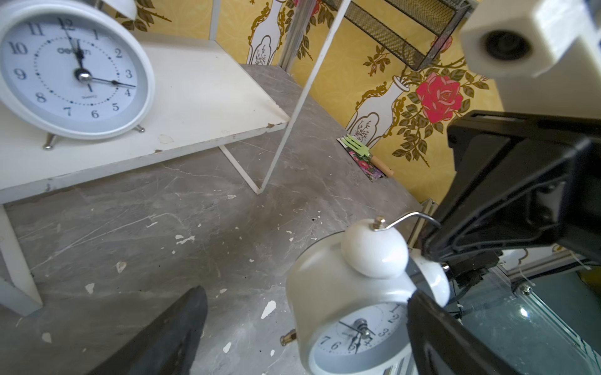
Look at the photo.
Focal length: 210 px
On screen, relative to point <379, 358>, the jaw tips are higher.
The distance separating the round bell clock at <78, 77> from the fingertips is 18 centimetres.
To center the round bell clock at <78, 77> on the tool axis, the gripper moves 13 centimetres left and 8 centimetres up.
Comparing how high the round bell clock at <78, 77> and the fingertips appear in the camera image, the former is higher.
